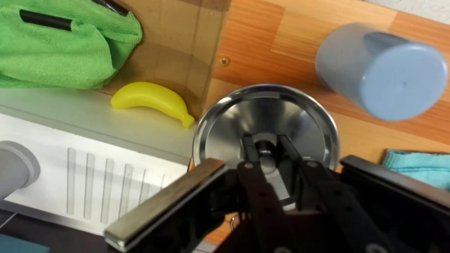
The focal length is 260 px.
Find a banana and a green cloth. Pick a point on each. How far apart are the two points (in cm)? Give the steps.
Banana: at (151, 99), depth: about 30.0 cm
Green cloth: at (63, 53), depth: about 25.6 cm
Gap across the image: about 8.6 cm
Depth gap = 30.0 - 25.6 = 4.4 cm
Total distance = sqrt(gap across the image^2 + depth gap^2) = sqrt(8.6^2 + 4.4^2) = 9.7 cm
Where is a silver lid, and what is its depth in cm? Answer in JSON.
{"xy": [271, 110], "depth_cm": 16.9}
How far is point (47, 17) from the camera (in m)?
0.26
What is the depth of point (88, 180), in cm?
25.5
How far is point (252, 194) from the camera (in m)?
0.10
